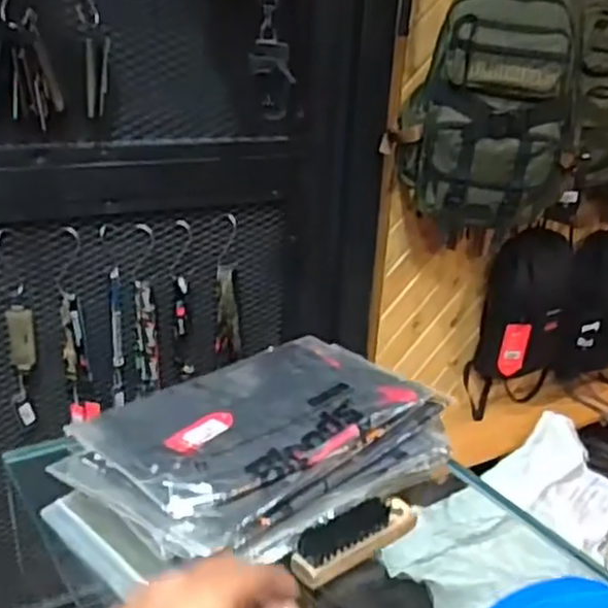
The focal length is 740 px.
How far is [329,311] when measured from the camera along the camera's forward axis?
1670mm

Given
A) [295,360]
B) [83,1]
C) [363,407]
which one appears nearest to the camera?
[363,407]

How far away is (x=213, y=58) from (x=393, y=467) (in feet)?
3.102

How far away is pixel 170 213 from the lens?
1.414 meters

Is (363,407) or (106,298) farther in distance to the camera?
(106,298)

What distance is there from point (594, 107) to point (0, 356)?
123.7cm

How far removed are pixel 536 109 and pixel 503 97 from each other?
2.49 inches

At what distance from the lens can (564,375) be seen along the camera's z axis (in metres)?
2.072

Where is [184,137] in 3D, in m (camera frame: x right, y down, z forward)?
(-0.213, -0.299, 1.394)

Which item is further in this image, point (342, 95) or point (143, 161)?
point (342, 95)

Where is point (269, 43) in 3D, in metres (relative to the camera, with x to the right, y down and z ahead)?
(-0.050, -0.392, 1.166)

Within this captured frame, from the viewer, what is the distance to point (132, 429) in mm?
686

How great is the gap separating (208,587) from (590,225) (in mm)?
1832

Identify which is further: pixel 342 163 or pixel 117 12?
pixel 342 163

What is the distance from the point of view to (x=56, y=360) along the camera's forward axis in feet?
4.564

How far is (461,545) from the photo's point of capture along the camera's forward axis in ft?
5.599

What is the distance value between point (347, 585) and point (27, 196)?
1.138 meters

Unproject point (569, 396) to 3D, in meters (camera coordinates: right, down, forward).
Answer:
(0.756, 0.262, 2.060)

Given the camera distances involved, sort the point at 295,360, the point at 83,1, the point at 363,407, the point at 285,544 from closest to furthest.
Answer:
the point at 285,544, the point at 363,407, the point at 295,360, the point at 83,1

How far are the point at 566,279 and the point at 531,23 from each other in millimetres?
722

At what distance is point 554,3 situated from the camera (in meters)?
1.293

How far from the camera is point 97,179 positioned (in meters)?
1.305

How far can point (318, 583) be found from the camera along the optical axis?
584 mm
